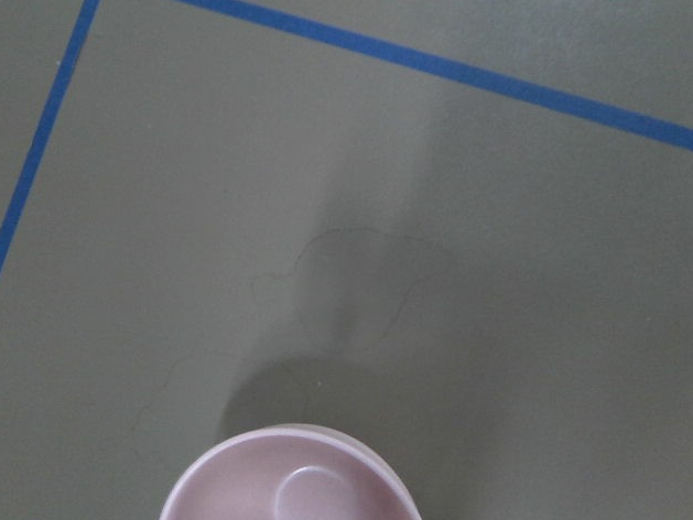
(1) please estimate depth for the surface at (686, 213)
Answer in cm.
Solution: 25 cm
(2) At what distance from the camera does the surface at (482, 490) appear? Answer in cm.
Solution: 26 cm
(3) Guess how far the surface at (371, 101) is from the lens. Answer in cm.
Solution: 27 cm
